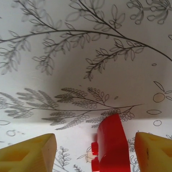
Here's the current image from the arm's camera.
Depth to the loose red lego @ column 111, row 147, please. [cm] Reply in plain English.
The range from the camera to the loose red lego @ column 111, row 147 is 8.6 centimetres.
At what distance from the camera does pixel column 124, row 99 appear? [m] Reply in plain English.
Pixel column 124, row 99 has a depth from the camera of 0.101 metres.
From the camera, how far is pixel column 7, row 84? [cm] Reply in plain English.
In this image, the depth of pixel column 7, row 84 is roughly 9.9 centimetres.
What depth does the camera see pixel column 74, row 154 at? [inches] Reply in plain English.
The depth of pixel column 74, row 154 is 4.8 inches.
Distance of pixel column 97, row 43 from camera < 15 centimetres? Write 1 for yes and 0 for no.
1
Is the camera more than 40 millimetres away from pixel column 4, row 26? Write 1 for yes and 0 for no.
1
